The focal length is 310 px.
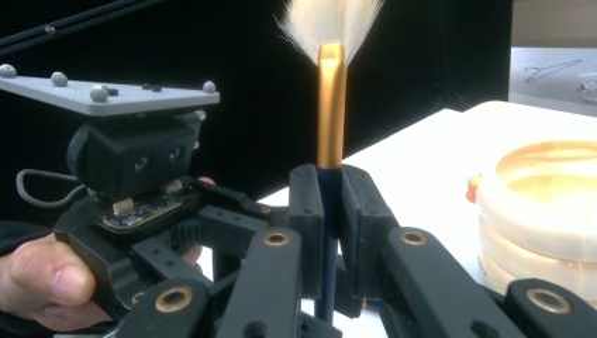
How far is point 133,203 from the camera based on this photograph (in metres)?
0.148

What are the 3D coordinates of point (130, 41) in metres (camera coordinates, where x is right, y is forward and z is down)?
(-0.427, 0.775, -0.329)

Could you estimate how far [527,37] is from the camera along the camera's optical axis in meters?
1.382

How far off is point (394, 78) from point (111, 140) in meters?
1.021

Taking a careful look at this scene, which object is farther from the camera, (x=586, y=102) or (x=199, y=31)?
(x=586, y=102)

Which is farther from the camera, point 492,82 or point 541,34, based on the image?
point 541,34

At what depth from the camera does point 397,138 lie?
477 mm

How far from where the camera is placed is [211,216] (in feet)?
0.519

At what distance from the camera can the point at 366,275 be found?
77 mm

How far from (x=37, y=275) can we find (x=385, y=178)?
0.357m

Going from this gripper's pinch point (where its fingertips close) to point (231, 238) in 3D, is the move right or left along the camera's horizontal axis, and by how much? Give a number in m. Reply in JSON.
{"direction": "left", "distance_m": 0.043}

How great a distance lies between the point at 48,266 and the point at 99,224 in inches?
0.89

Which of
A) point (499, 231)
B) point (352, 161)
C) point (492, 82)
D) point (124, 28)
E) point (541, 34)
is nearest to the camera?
point (499, 231)

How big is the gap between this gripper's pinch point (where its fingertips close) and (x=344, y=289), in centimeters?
3.8

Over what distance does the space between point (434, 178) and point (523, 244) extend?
0.196 metres

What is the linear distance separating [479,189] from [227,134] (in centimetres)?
77.0

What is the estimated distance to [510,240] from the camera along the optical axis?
18.6 cm

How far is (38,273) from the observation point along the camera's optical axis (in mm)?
121

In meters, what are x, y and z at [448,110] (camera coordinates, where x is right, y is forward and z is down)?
(0.248, 0.498, -0.098)

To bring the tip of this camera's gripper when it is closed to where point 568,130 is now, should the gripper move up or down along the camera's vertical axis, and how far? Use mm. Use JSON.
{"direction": "up", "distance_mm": 57}

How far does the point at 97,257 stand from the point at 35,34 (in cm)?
88.7

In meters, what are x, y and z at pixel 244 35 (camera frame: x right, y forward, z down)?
(-0.147, 0.845, -0.373)

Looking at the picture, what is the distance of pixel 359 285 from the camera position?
0.256 ft

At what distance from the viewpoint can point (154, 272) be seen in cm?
10.9

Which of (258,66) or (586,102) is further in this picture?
(586,102)

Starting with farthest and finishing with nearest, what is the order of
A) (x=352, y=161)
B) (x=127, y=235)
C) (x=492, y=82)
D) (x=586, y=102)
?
1. (x=586, y=102)
2. (x=492, y=82)
3. (x=352, y=161)
4. (x=127, y=235)

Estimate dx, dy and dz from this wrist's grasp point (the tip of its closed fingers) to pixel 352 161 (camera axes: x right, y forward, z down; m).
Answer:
(0.075, 0.353, -0.022)
